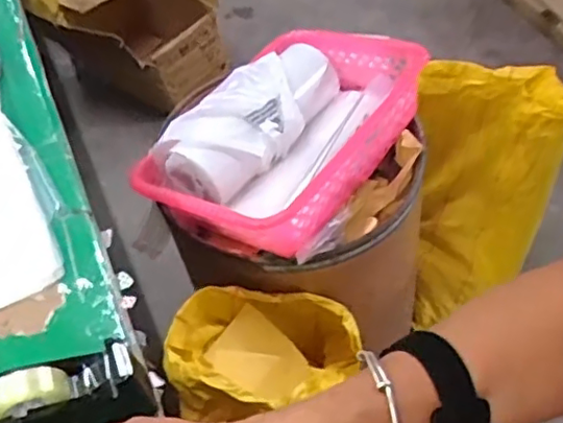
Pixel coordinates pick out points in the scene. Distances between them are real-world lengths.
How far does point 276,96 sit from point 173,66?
66.7 cm

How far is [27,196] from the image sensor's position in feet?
1.992

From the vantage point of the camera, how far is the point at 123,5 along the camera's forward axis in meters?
1.454

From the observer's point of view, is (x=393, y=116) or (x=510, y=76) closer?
(x=393, y=116)

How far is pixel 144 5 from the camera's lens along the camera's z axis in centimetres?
145.2

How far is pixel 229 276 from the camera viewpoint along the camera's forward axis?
31.63 inches

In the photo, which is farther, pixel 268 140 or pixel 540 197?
pixel 540 197

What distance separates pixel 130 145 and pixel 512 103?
85.4 centimetres

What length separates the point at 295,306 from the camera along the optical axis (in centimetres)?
78.4

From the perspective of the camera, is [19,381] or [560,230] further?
[560,230]

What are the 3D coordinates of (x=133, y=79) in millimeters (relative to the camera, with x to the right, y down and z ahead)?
(-310, -278, 1397)

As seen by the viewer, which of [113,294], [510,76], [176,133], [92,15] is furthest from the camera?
[92,15]

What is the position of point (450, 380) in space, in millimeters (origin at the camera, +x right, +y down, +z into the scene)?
(94, 94, 353)

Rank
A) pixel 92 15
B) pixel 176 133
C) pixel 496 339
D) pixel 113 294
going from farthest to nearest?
pixel 92 15 > pixel 176 133 > pixel 113 294 > pixel 496 339

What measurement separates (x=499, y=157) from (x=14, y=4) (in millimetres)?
730

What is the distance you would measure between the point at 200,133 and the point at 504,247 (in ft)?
1.930

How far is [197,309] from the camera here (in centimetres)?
76.5

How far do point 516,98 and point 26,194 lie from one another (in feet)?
2.252

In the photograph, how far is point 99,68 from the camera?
1.420 meters

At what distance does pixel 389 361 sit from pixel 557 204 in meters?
1.019

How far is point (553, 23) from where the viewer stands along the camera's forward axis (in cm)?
143.7

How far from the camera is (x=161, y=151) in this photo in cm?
76.7

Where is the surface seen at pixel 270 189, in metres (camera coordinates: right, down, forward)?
(-0.013, -0.027, 0.808)
